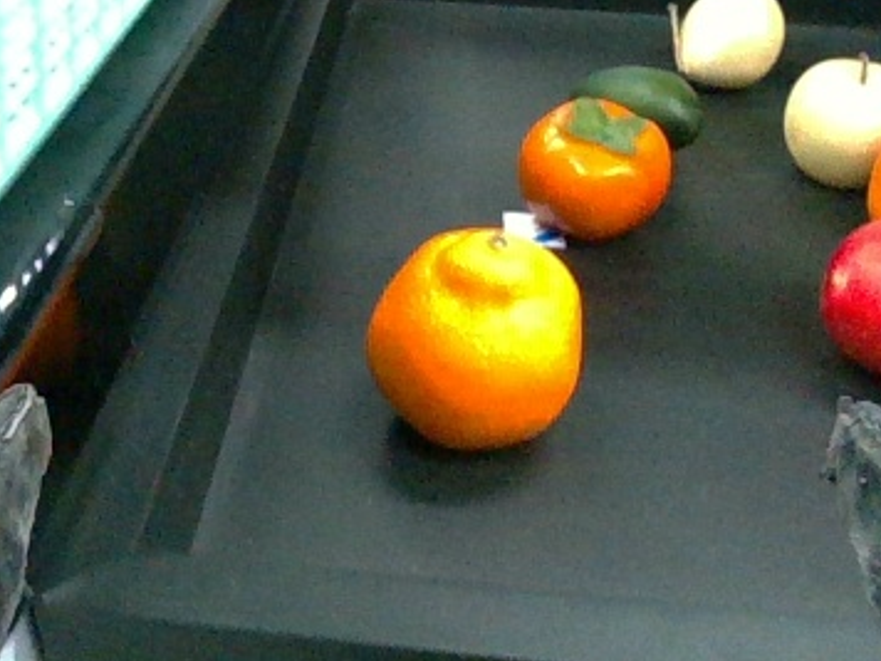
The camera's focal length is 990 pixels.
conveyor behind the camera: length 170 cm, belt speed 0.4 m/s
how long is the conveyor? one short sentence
The conveyor is 170 cm long.

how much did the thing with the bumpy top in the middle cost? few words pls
Can't tell from the photo

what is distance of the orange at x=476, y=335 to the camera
about 16 inches

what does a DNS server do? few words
Turns domain names into IP addresses

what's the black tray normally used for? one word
Holding

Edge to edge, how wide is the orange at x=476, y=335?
about 4 inches

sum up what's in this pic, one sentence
A black tray holds a large orange citrus fruit with a bumpy top, a persimmon, a dark green oval item, two pale yellow round fruits and a red one cut off at the right edge, with gripper tips visible at both sides.

